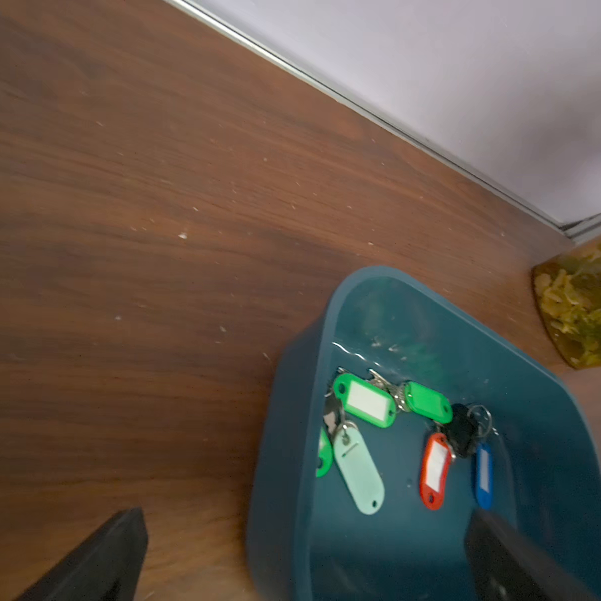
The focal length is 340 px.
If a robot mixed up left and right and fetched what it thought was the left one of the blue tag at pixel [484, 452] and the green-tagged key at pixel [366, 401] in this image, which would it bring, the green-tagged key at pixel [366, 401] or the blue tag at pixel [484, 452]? the blue tag
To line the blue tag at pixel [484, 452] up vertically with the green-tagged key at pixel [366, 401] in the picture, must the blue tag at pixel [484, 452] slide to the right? no
